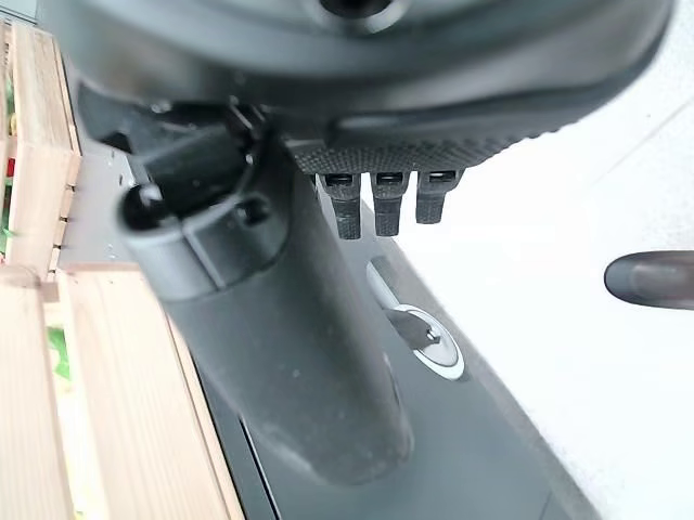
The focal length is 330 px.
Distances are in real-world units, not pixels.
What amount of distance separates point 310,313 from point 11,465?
0.24 m

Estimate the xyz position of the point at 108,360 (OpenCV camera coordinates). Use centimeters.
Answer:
(-17.9, 6.8, 24.8)

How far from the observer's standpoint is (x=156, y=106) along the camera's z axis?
4.8 centimetres

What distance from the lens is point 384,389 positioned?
92 millimetres

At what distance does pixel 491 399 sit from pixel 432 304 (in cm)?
16.8

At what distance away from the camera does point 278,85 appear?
0.148 ft

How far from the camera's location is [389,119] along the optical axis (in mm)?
51

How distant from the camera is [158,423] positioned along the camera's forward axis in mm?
236

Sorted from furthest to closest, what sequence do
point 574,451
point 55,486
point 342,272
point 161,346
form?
point 574,451 → point 161,346 → point 55,486 → point 342,272

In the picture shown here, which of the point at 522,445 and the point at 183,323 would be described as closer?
the point at 183,323

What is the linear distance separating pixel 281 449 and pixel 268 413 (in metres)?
0.02

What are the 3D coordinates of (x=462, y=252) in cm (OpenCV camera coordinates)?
(19.2, -3.0, 52.6)

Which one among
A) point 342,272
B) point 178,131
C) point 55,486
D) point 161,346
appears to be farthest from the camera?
point 161,346

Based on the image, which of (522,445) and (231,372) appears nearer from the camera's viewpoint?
(231,372)

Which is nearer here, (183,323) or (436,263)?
(183,323)

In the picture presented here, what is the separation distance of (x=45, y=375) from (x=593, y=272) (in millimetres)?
572

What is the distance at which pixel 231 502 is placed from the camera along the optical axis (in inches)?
8.90

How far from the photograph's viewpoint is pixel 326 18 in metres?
0.04

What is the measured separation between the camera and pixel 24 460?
0.618 feet

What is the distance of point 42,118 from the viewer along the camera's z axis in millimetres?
565

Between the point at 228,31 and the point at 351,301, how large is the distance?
5.7cm

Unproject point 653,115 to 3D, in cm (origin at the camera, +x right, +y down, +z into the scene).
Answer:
(36.6, -18.5, 37.7)

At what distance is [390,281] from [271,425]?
534mm
